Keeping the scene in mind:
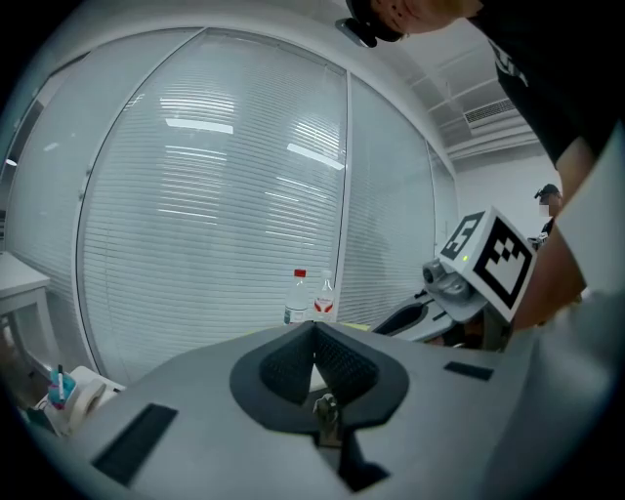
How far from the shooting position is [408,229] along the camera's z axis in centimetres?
92.7

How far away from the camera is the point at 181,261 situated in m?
0.392

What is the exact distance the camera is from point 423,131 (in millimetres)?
1148

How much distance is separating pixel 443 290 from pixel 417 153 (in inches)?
61.37

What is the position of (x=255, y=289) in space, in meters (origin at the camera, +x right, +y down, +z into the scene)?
(-0.213, 0.145, 0.514)

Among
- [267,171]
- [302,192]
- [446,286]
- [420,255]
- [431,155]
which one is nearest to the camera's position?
[446,286]

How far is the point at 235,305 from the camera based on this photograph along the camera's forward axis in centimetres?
48.0

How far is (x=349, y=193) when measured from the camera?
0.657 m

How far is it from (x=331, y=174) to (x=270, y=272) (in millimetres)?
518

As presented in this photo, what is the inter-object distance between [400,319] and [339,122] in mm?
938

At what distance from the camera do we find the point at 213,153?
0.416 metres

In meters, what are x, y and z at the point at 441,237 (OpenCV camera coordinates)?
(1.343, -0.132, 1.241)

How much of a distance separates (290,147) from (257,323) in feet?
2.406

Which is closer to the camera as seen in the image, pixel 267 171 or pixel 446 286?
pixel 446 286

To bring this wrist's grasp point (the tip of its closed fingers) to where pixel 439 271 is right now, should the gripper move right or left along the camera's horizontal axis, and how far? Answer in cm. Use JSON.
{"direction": "right", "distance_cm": 12.7}

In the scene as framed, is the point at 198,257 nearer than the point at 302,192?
Yes

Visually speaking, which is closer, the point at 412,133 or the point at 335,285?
the point at 335,285

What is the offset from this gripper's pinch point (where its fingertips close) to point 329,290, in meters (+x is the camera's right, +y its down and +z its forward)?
(0.042, 0.069, 0.326)

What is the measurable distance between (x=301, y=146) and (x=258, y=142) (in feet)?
0.612

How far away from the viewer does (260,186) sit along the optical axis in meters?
0.507

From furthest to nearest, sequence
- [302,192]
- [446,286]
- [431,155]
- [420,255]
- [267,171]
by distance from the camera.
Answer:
[431,155]
[420,255]
[302,192]
[267,171]
[446,286]

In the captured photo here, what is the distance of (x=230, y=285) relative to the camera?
1.554 ft

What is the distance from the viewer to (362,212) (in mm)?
726

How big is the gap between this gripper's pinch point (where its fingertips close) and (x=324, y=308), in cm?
33.5

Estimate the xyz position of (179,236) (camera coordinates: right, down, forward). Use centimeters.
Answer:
(-44.3, -4.5, 38.7)

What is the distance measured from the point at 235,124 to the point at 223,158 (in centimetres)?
16.9

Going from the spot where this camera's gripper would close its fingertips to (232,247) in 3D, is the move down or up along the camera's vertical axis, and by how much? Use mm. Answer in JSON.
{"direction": "up", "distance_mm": 63}
